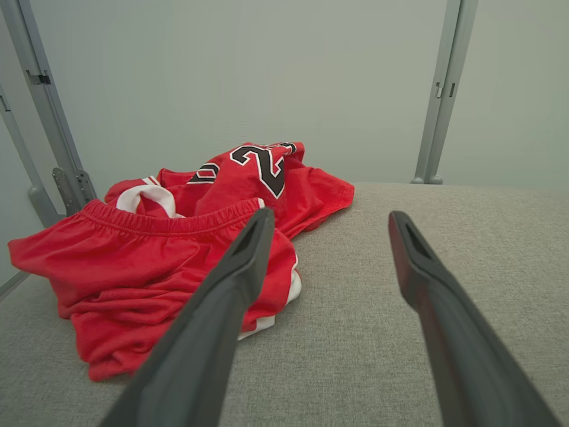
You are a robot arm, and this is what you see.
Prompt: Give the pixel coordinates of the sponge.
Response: I don't see any sponge in this image.

Prompt: The spot at pixel 416,96 closer than the jersey at 150,267? Reply YES or NO.
Response: NO

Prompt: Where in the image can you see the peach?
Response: The camera can't see the peach from here.

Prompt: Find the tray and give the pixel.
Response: This photo doesn't show any tray.

